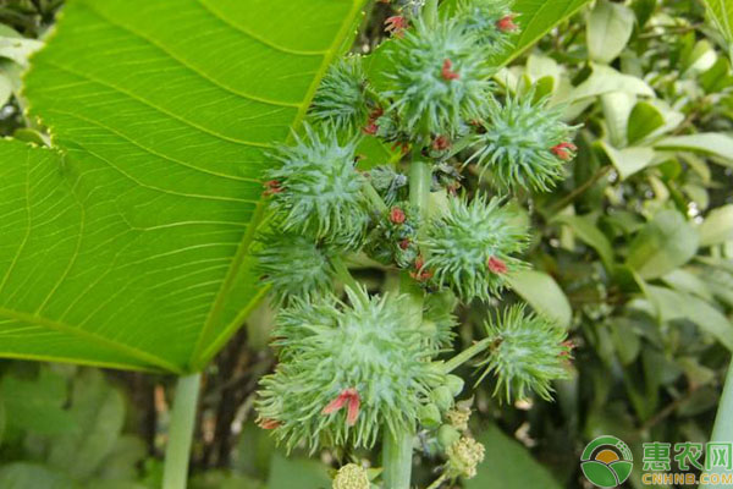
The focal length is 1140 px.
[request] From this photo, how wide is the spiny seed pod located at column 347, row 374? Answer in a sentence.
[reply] The physical width of the spiny seed pod located at column 347, row 374 comes out to 3.3 centimeters.
